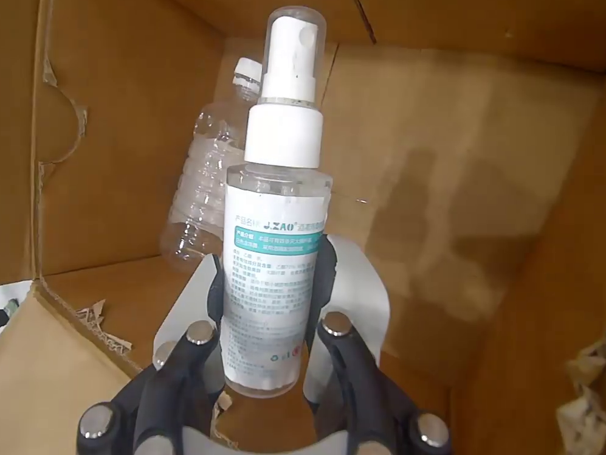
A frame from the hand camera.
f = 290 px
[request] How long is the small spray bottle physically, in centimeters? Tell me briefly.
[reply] Roughly 14.6 centimetres.
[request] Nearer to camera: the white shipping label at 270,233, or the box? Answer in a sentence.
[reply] The white shipping label is in front.
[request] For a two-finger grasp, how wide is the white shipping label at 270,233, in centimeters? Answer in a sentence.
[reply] I'd estimate 3.4 centimetres.
